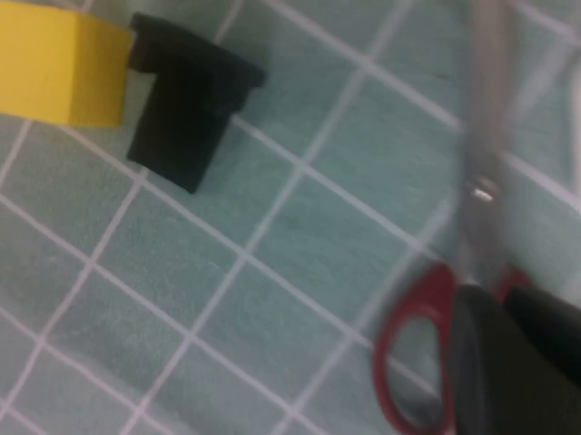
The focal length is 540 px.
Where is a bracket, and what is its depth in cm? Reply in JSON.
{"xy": [186, 108], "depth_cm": 18.5}
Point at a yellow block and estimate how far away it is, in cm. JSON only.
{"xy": [54, 72], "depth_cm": 16.2}
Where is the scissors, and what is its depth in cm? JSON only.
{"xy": [412, 349], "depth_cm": 19.9}
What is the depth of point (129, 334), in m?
0.219
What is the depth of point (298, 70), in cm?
19.0
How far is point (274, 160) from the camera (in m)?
0.197
